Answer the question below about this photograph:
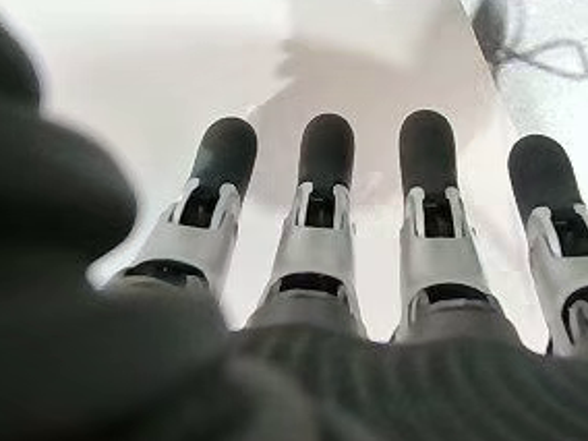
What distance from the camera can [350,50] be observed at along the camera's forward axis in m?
0.25

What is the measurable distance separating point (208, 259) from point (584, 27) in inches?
19.47

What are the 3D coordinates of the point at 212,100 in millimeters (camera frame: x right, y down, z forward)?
(-22, -33, 166)

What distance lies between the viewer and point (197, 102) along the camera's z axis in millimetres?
161

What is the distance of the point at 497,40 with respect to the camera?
1.698 ft

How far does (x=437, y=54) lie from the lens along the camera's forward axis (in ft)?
1.17

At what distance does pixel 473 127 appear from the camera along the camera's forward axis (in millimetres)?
373

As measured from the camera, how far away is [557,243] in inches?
4.01

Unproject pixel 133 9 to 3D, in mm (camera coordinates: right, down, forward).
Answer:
(-40, -53, 150)

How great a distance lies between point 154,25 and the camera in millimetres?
155

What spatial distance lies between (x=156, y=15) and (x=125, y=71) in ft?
0.08

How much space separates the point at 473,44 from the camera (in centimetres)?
44.6

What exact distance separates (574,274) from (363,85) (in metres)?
0.17

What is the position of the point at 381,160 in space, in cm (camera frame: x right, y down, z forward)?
(3.6, -2.5, 24.7)

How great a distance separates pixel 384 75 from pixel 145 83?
0.15 metres

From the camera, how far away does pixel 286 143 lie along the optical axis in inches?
7.53
